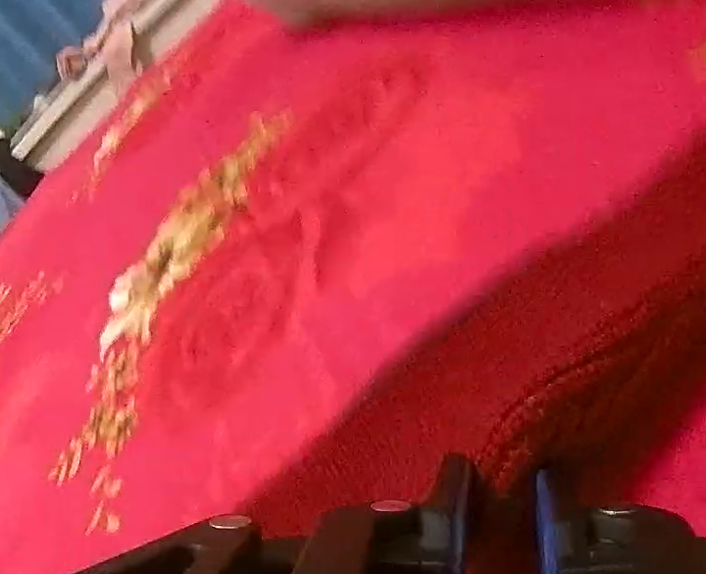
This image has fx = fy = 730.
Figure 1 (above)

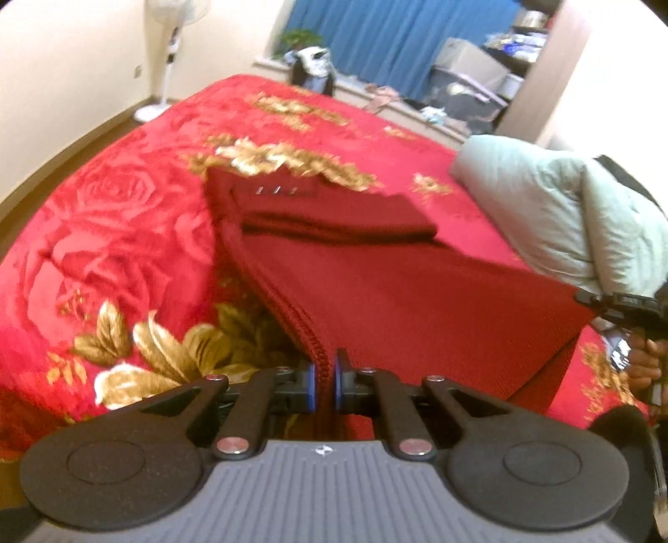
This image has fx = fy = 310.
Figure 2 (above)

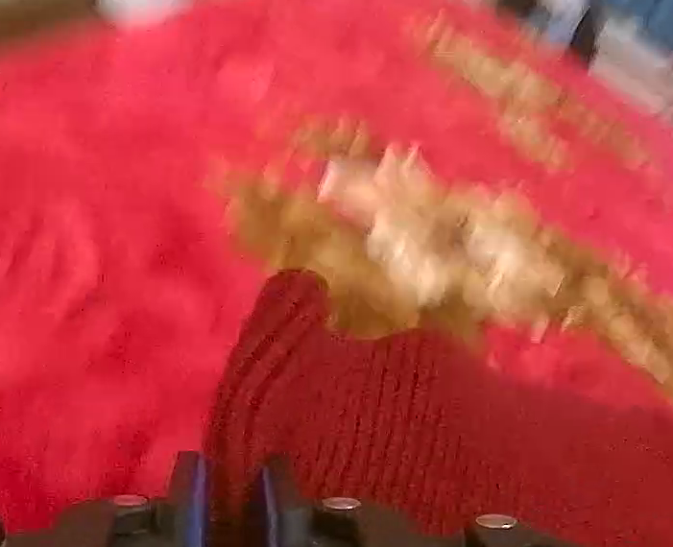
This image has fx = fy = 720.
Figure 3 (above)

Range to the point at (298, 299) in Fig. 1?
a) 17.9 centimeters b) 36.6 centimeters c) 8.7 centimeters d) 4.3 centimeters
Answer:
b)
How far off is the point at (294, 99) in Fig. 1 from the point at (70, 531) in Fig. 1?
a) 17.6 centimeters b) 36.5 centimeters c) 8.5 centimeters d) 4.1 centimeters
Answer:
b)
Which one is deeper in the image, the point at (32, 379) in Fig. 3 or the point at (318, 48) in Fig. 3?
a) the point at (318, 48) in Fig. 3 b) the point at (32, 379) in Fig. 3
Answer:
a)
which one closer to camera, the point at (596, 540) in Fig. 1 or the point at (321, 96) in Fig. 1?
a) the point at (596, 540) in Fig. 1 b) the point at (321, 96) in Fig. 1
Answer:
a)
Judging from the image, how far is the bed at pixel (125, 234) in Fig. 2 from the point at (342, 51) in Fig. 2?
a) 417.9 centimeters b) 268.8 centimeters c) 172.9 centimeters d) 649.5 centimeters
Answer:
b)
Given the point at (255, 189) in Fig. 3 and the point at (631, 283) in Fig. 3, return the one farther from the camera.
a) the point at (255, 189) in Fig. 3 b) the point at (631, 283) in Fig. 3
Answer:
b)
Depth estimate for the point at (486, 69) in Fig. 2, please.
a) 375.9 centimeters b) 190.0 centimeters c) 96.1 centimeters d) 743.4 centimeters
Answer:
b)
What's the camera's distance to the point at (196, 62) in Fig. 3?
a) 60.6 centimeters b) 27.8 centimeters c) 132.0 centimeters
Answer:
a)
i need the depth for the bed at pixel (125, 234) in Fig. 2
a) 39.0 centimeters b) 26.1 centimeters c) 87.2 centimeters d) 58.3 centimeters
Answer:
a)
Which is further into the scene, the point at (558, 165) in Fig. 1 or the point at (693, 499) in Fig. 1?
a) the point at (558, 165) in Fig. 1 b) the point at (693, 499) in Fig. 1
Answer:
a)
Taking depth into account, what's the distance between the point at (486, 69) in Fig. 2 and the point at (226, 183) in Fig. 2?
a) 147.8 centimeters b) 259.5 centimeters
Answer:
b)
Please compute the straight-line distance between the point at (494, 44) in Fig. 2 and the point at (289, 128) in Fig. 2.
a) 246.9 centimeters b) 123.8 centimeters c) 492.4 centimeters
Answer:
a)
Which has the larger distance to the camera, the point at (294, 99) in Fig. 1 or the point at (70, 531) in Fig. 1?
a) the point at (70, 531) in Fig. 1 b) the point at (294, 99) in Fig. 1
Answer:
b)
